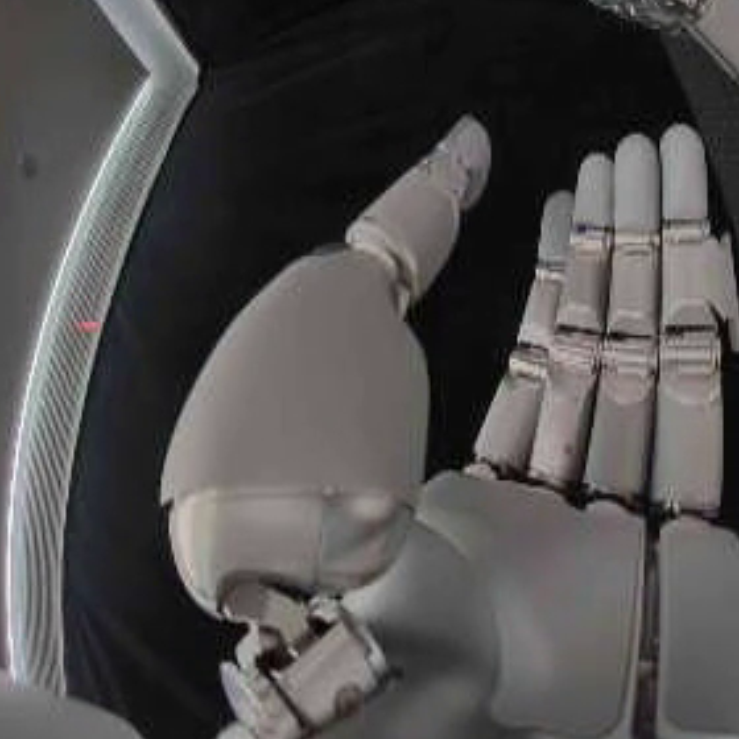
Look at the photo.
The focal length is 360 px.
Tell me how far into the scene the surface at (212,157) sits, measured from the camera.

1150 millimetres

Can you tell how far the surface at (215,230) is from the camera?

1014 millimetres

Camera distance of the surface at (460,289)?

598 millimetres

